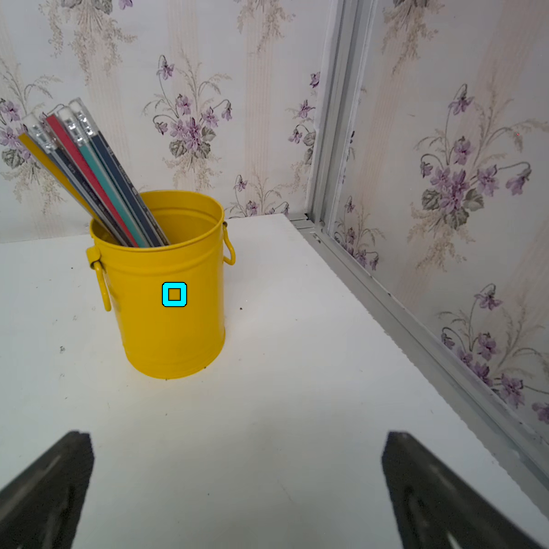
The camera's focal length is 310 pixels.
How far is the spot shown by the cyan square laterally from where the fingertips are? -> left by 0.045 m
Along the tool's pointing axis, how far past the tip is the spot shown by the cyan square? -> approximately 0.140 m
